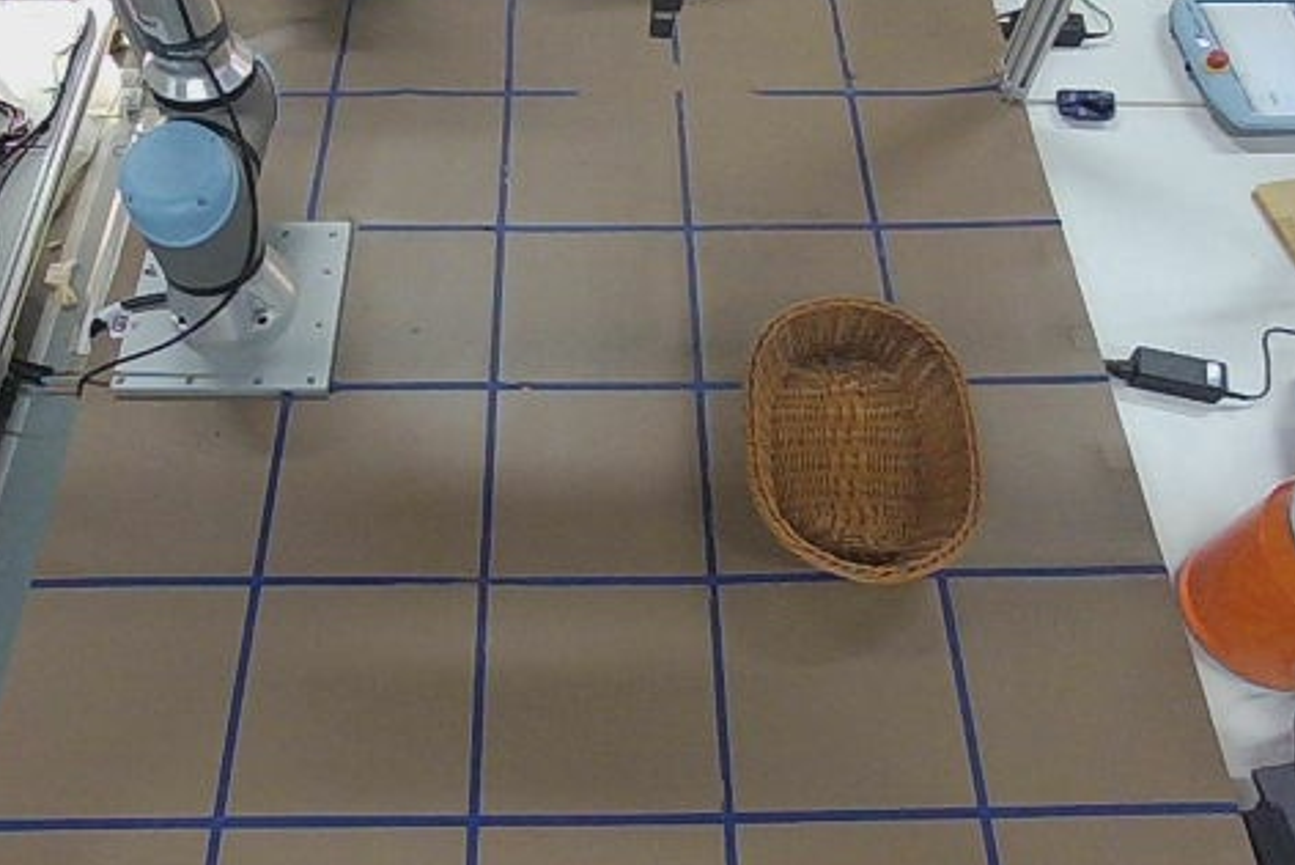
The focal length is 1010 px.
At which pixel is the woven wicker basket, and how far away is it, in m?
(862, 413), 1.141 m
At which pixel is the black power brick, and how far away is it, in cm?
(1145, 366), 126.6 cm
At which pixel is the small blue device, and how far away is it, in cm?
(1079, 102), 149.4 cm
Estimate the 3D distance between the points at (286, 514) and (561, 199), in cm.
54.2
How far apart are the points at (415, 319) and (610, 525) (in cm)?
36.3
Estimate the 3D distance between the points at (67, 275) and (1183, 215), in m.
2.192
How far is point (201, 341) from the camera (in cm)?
118.0
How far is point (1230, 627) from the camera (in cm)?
103.7
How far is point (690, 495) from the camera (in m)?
1.111
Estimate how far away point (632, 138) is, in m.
1.388
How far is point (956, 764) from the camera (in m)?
0.971
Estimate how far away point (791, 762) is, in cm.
97.1
